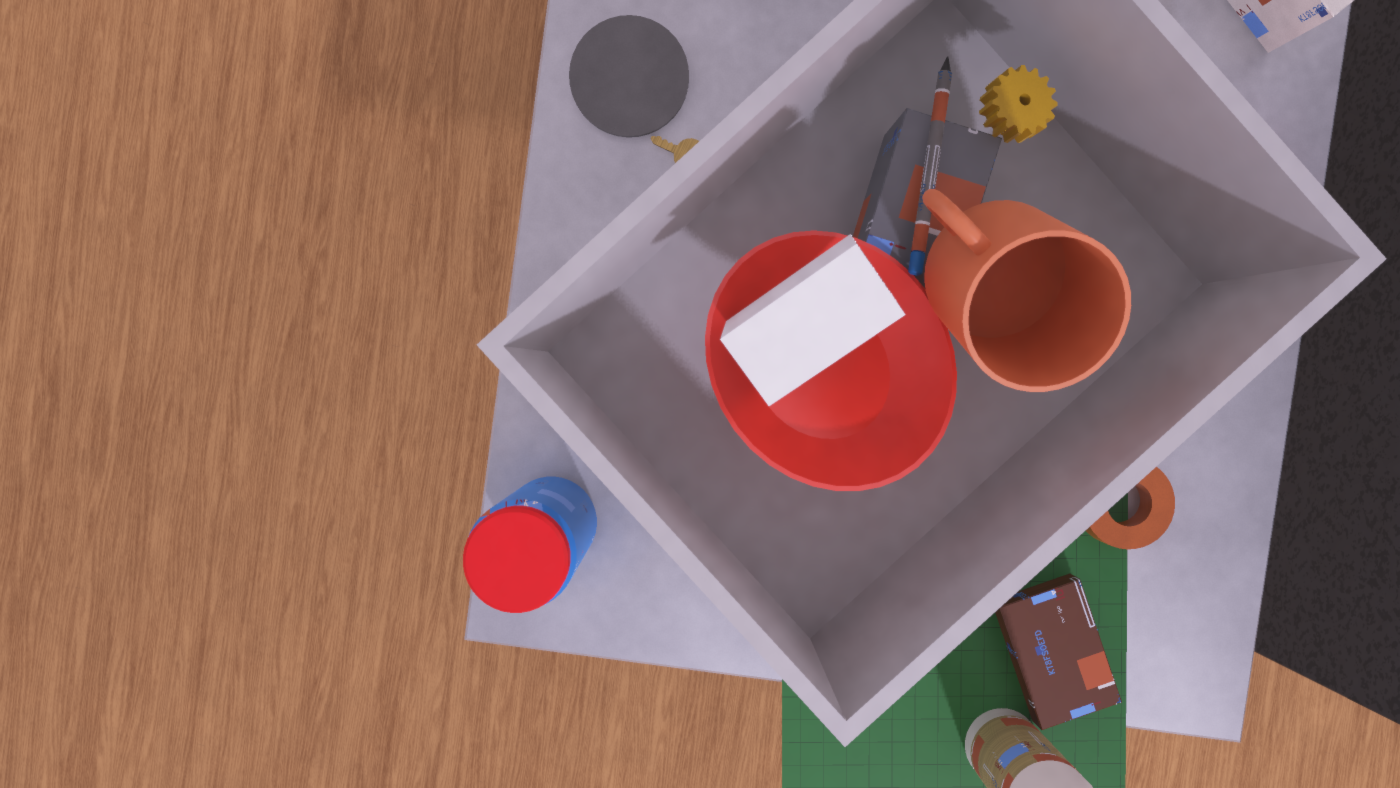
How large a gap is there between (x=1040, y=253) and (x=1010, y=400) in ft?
0.46

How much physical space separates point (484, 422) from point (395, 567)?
231 mm

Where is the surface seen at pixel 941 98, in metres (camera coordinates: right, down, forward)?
(0.152, -0.187, 0.622)

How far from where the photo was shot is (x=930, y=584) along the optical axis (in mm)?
619

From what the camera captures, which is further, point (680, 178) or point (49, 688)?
point (49, 688)

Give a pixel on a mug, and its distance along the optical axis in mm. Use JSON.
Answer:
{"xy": [1026, 294], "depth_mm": 609}

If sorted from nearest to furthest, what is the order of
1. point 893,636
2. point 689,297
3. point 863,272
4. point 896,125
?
point 863,272
point 893,636
point 896,125
point 689,297

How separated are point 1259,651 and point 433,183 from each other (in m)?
1.15

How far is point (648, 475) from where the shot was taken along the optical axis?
0.64 m

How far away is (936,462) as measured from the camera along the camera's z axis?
0.71 m

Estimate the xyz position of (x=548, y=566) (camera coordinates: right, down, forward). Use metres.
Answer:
(-0.086, 0.098, 0.560)

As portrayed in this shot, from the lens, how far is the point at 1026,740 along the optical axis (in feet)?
2.15

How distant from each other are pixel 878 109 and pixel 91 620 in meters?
1.25

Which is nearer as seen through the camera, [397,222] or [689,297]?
[689,297]

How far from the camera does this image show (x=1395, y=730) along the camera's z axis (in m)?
1.35

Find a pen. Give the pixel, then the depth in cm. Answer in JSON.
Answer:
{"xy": [930, 168], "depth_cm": 61.9}

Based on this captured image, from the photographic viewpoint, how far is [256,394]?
1326 mm

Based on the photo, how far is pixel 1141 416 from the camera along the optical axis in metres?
0.59

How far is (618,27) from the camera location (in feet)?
2.29
